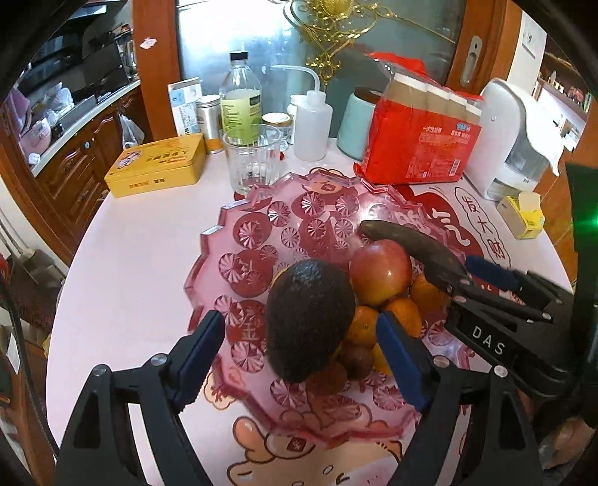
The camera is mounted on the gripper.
- the spot at pixel (318, 326) depth estimate (cm): 12.2
- the spot at pixel (432, 304) distance to camera (cm): 19.3
- distant one of the spot at pixel (288, 415), the spot at pixel (283, 382): spot at pixel (283, 382)
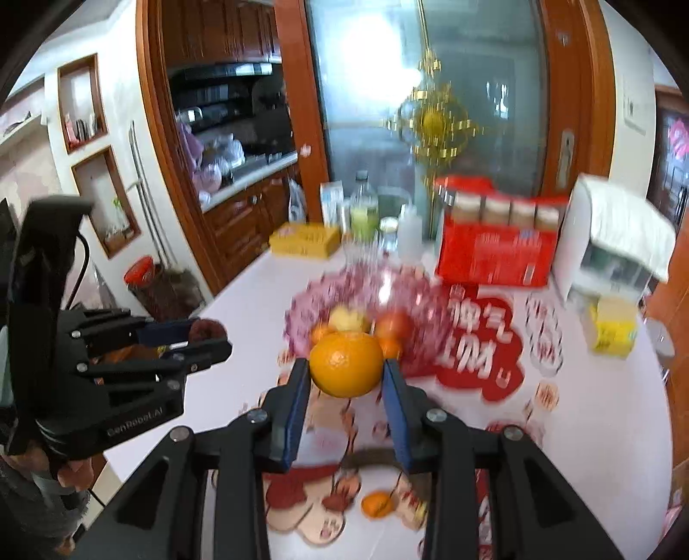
- the spot at pixel (457, 275) depth estimate (cm): 54.1
- the spot at pixel (281, 514) distance to camera (cm): 25.3
- distant one of the spot at pixel (305, 463), the spot at pixel (232, 279): spot at pixel (232, 279)
